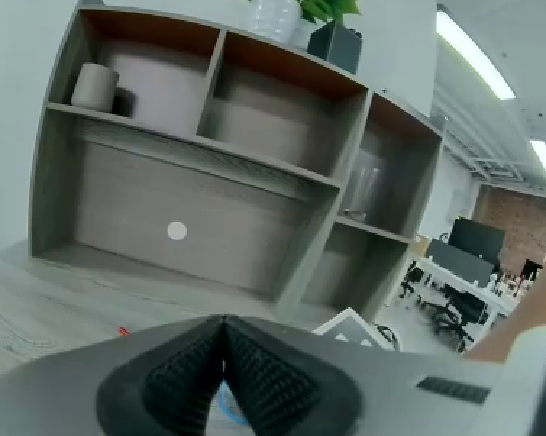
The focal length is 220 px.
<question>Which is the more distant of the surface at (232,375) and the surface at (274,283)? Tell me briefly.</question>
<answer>Probably the surface at (274,283).</answer>
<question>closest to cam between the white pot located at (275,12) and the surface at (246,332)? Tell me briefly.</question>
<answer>Going with the surface at (246,332).</answer>
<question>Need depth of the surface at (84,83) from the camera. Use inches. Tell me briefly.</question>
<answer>10.5 inches, roughly.</answer>
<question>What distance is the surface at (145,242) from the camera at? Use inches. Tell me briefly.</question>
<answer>Looks like 19.2 inches.</answer>
